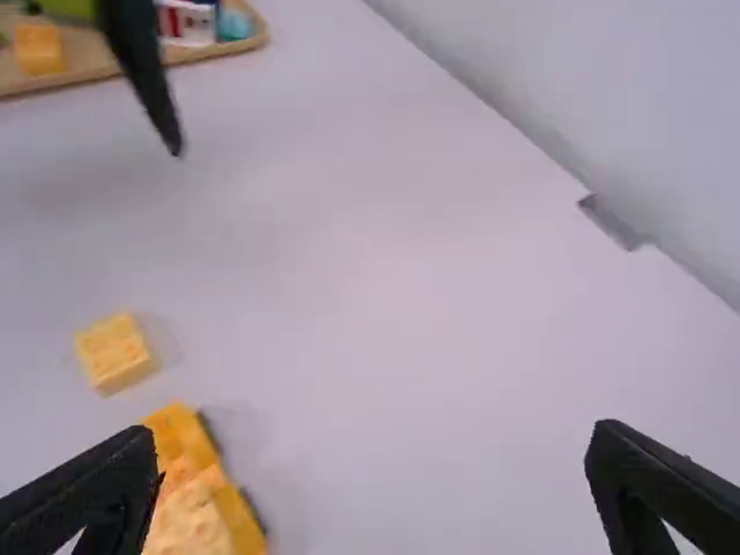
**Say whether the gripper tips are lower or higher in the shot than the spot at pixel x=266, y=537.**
In the shot, the gripper tips appear higher than the spot at pixel x=266, y=537.

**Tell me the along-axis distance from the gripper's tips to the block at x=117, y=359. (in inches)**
Around 5.4 inches to go.

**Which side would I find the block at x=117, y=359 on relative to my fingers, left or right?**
From what I can see, left.

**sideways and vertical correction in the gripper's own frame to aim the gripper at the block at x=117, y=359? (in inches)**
It's 5.7 inches left and 3.0 inches down in the gripper's frame.

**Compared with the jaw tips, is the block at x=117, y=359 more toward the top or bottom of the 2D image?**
The block at x=117, y=359 is closer to the top edge than the jaw tips.

